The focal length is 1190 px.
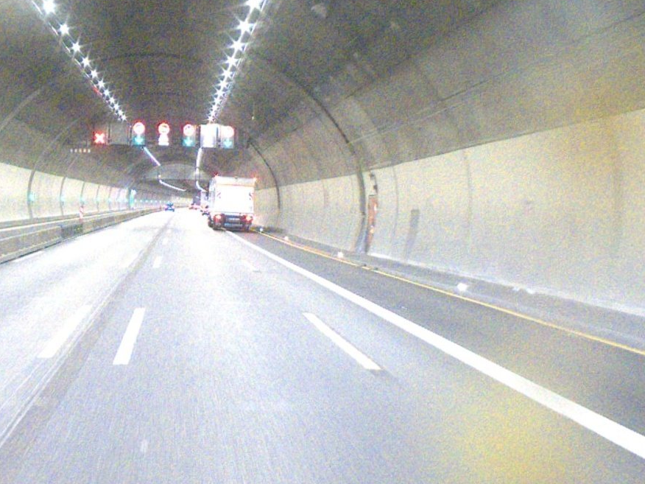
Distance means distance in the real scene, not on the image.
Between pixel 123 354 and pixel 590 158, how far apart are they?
1163 cm

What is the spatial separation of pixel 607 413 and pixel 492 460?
7.70 feet

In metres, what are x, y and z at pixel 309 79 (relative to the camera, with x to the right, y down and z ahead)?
(-0.48, -5.73, 43.90)

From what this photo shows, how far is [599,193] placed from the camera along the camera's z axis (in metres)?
21.0

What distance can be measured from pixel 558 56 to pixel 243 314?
24.8 ft

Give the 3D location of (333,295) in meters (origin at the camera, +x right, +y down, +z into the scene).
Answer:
(0.20, 0.92, 21.54)

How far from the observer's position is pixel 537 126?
2370cm

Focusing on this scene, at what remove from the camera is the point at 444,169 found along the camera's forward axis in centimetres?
3261

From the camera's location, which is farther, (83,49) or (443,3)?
(83,49)

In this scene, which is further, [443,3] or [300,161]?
[300,161]

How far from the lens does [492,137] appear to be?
88.5 feet

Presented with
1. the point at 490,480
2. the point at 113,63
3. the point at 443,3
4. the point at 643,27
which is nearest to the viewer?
the point at 490,480

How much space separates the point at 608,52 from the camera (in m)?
18.9

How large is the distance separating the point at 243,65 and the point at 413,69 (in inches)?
878

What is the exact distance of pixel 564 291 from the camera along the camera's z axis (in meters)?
22.0

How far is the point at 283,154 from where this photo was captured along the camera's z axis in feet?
238

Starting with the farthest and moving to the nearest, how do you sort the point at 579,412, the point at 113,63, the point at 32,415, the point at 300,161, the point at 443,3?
the point at 300,161 > the point at 113,63 > the point at 443,3 > the point at 579,412 > the point at 32,415

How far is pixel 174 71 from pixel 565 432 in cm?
5526

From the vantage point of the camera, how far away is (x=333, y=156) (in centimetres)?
5296

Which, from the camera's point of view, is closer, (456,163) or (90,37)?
(456,163)

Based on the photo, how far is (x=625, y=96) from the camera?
1898 centimetres

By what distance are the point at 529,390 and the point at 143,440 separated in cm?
417

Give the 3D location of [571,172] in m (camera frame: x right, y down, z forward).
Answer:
(4.55, -1.22, 22.33)
